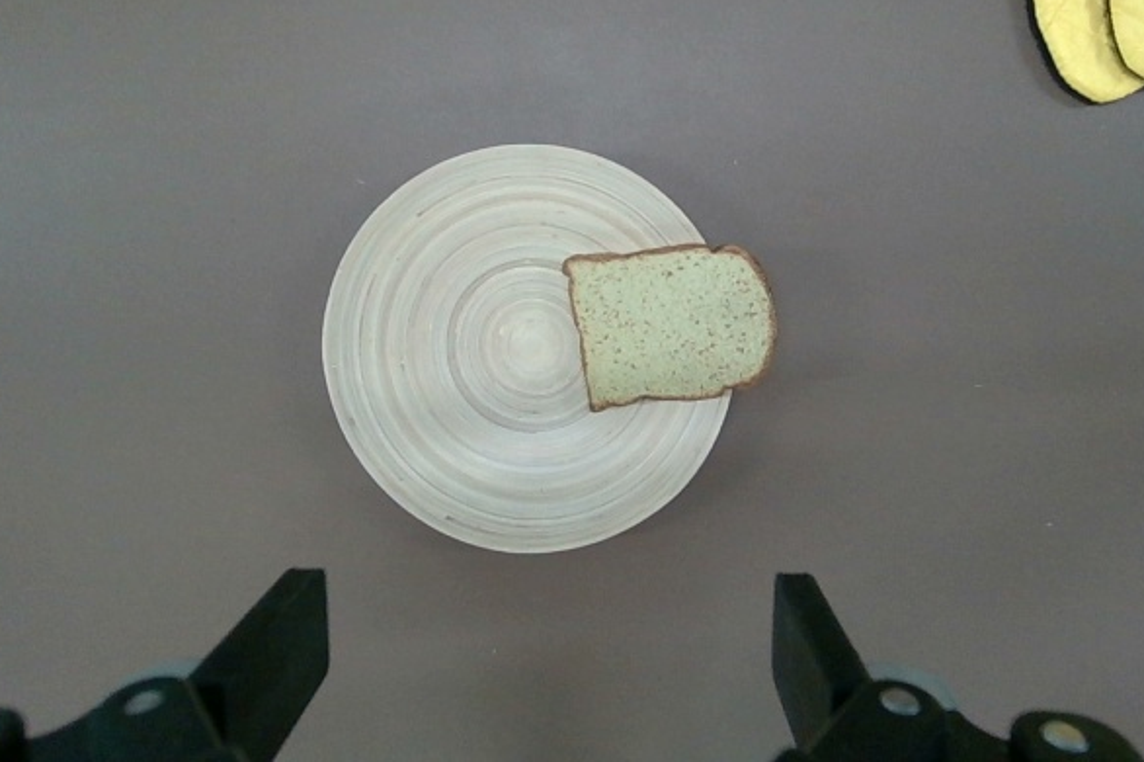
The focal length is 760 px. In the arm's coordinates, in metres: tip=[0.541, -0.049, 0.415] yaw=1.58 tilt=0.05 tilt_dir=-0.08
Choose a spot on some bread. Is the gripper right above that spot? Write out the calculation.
Bread: pixel (676, 321)
Spot straight below the gripper: (590, 312)
Gap right in the image ≈ 0.061 m
Gap up in the image ≈ -0.006 m
Image right, in the arm's axes = (cos(yaw), sin(yaw)) = (cos(1.58), sin(1.58)) = (-0.009, 1.000)
Image up, in the arm's axes = (-sin(yaw), cos(yaw)) = (-1.000, -0.009)
Move = gap right * image right + gap up * image up = 0.061 * (-0.009, 1.000) + (-0.006) * (-1.000, -0.009) = (0.005, 0.061) m
Target = tip + move = (0.541, -0.049) + (0.005, 0.061) = (0.546, 0.012) m
Distance to move = sqrt(0.005^2 + 0.061^2) = 0.061 m
Lined up (within 0.02 m)? 0.061 >= 0.02, so no
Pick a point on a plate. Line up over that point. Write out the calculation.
Plate: pixel (449, 337)
Spot straight below the gripper: (590, 312)
Gap right in the image ≈ -0.106 m
Gap up in the image ≈ -0.020 m
Image right, in the arm's axes = (cos(yaw), sin(yaw)) = (cos(1.58), sin(1.58)) = (-0.009, 1.000)
Image up, in the arm's axes = (-sin(yaw), cos(yaw)) = (-1.000, -0.009)
Move = gap right * image right + gap up * image up = -0.106 * (-0.009, 1.000) + (-0.020) * (-1.000, -0.009) = (0.021, -0.106) m
Target = tip + move = (0.541, -0.049) + (0.021, -0.106) = (0.562, -0.155) m
Distance to move = sqrt(0.021^2 + (-0.106)^2) = 0.108 m
Lined up already (within 0.02 m)? 0.108 >= 0.02, so no
